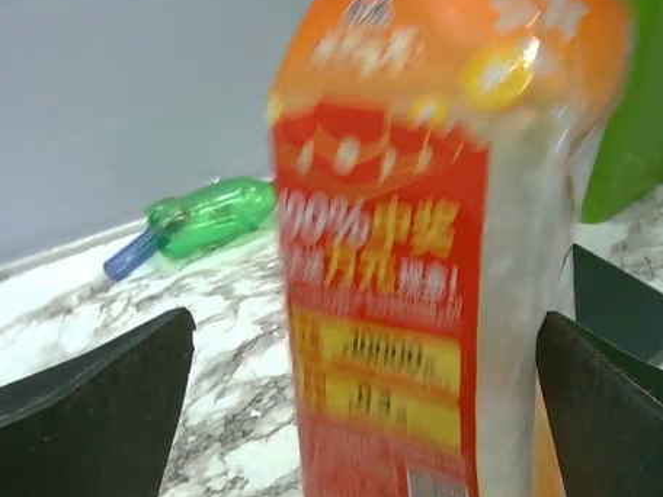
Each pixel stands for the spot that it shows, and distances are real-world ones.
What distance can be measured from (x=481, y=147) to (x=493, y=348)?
1.50 inches

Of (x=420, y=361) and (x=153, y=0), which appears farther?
(x=153, y=0)

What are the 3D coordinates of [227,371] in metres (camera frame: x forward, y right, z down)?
(0.486, -0.086, 0.103)

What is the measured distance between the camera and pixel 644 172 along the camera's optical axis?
626mm

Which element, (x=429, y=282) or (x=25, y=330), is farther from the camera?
(x=25, y=330)

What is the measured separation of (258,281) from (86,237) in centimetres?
22.4

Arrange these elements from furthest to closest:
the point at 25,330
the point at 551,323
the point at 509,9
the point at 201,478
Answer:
the point at 25,330
the point at 201,478
the point at 551,323
the point at 509,9

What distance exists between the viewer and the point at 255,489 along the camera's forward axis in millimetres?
397

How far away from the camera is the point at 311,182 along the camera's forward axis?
4.35 inches

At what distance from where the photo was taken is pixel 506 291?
101 millimetres

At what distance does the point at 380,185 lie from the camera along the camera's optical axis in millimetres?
103

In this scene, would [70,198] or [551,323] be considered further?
[70,198]

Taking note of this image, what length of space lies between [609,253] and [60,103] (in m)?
0.582

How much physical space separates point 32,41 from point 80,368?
54.7 centimetres

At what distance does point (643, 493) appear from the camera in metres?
0.081

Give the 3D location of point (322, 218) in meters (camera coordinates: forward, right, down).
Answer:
(0.111, -0.002, -0.006)

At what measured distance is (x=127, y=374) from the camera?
4.61 inches

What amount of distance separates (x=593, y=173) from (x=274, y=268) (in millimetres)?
352

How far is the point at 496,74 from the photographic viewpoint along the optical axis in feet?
0.298

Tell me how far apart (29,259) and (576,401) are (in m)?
0.648

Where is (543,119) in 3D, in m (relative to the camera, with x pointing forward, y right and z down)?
(0.090, 0.035, -0.021)

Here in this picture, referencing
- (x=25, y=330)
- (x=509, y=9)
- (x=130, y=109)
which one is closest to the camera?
(x=509, y=9)

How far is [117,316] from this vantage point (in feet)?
1.810
